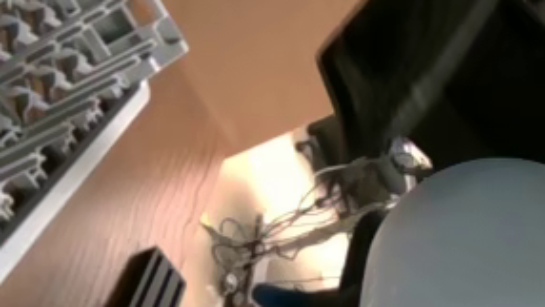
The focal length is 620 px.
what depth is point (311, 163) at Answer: Around 128.6 in.
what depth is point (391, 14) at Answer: Around 6.1 in.
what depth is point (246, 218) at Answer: Around 116.3 in.
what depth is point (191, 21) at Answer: Around 36.5 in.
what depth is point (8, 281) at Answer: Around 20.2 in.
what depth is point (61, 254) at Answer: Around 22.8 in.
